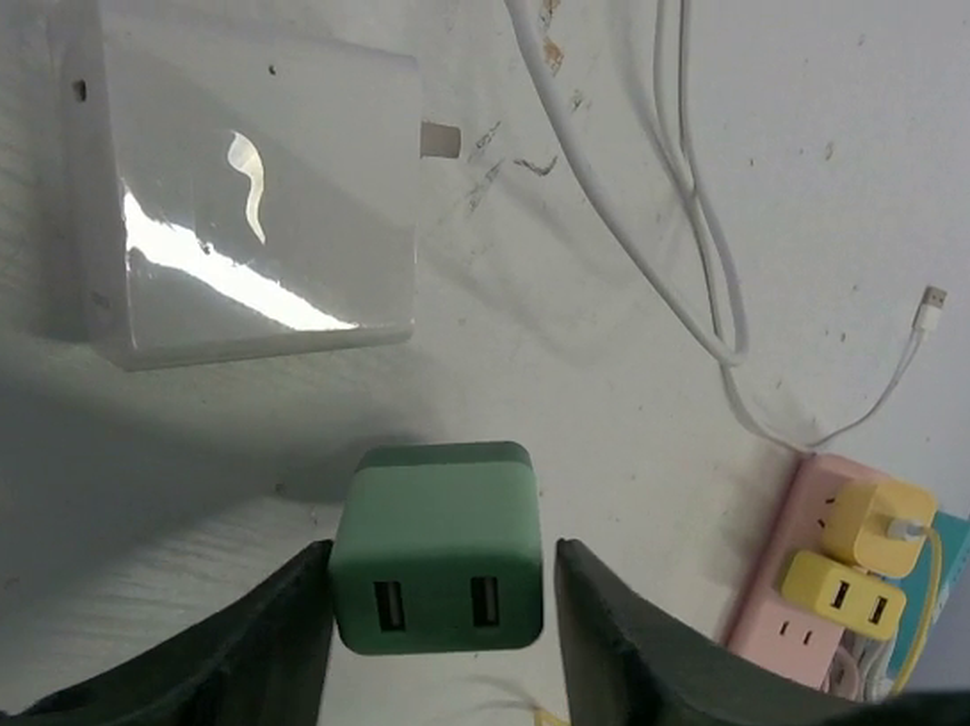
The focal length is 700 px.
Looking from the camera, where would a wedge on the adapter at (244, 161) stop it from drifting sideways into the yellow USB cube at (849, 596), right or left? Right
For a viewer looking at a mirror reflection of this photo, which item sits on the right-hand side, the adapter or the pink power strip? The adapter
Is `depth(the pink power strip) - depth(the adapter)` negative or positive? Positive
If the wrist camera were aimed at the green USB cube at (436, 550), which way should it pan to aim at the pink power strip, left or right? Right
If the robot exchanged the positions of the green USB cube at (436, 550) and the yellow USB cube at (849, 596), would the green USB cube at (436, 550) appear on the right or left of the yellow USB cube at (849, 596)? Right
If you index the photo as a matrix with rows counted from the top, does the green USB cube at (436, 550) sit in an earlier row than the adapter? No
